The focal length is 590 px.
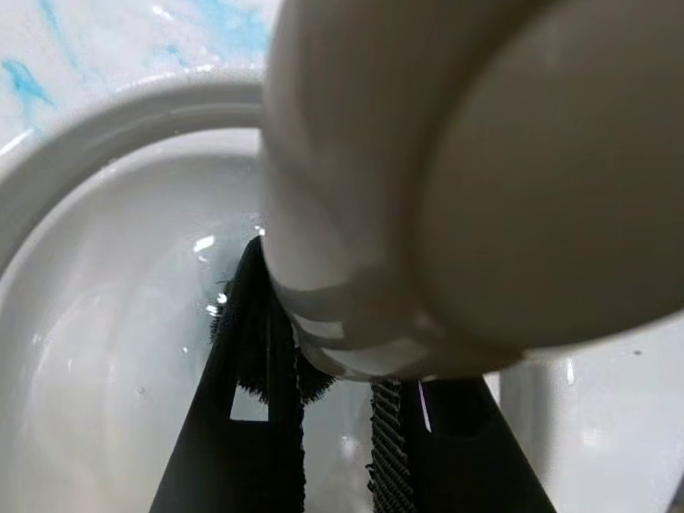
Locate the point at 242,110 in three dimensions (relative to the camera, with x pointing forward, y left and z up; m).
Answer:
(0.284, 0.049, 0.071)

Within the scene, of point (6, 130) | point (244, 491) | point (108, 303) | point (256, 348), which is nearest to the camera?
point (244, 491)

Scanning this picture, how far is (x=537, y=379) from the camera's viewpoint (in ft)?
0.905

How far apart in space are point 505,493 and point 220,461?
3.9 cm

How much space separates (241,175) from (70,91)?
4.41 inches

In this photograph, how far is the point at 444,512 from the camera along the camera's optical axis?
0.077 metres

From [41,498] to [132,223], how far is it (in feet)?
0.578

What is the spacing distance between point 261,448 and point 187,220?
29.4cm

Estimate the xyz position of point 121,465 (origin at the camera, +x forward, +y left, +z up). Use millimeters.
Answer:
(365, 145, -137)

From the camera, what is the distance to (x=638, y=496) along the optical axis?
0.259 m

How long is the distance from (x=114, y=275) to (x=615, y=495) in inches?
11.21

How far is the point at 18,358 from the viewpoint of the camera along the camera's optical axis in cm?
31.1

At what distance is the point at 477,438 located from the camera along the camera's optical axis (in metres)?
0.089

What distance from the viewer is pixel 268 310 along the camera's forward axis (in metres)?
0.110

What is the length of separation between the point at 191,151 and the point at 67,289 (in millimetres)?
112

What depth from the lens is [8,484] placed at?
12.20 inches

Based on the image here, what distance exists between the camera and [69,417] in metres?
0.345

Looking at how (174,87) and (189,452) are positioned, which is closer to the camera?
(189,452)

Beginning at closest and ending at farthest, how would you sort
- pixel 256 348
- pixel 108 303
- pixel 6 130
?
pixel 256 348, pixel 6 130, pixel 108 303

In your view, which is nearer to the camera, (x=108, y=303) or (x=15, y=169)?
(x=15, y=169)

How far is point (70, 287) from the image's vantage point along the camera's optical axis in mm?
328

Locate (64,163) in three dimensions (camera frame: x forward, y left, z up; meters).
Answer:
(0.260, 0.129, 0.044)

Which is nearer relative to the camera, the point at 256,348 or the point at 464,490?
the point at 464,490
